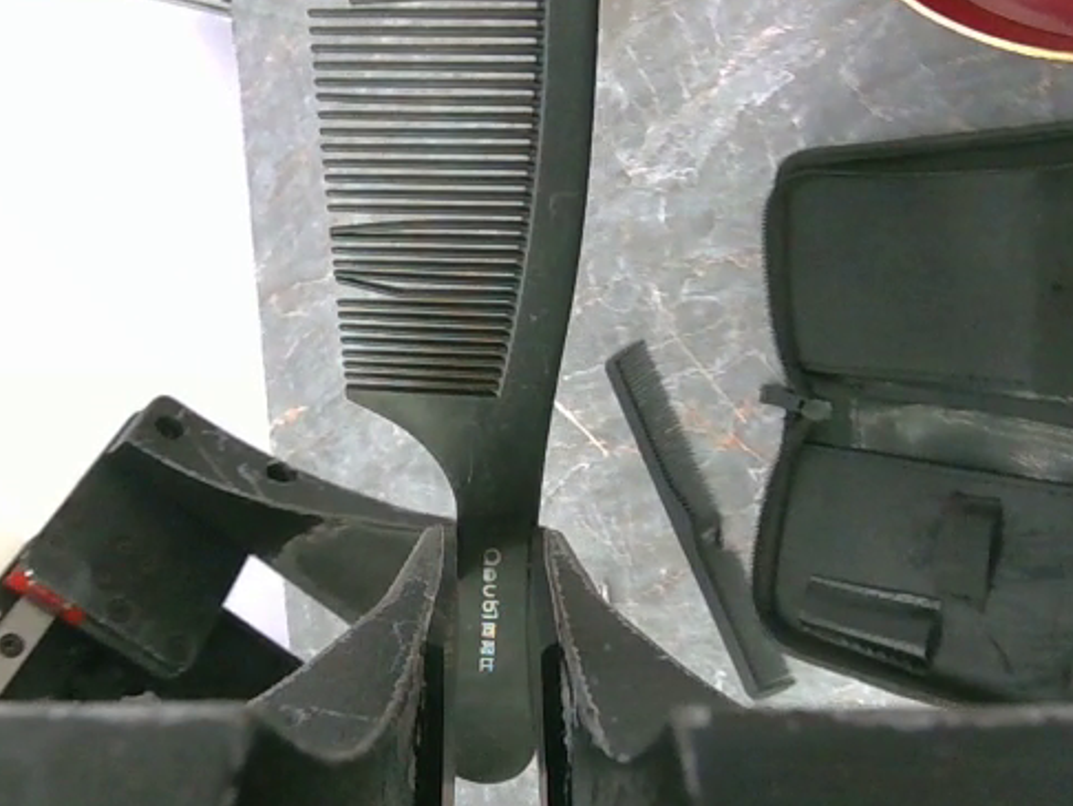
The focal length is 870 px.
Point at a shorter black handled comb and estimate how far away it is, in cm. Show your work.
Location: (663, 447)
Edges: (622, 351), (773, 692)
Size in pixels = √((773 − 622)² + (692 − 351)²) = 373 px
True size ≈ 18.3 cm
Depth = focal length × true size ÷ size in pixels = 870 × 18.3 ÷ 373 = 42.7 cm
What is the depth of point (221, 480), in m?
0.231
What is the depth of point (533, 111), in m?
0.111
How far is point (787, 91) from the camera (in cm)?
37.1
